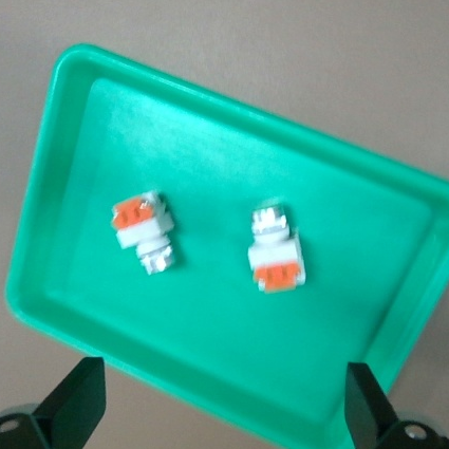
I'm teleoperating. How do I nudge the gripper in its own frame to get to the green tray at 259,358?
0.7 in right, 2.7 in down, 7.6 in forward.
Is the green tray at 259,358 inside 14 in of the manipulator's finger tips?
Yes.
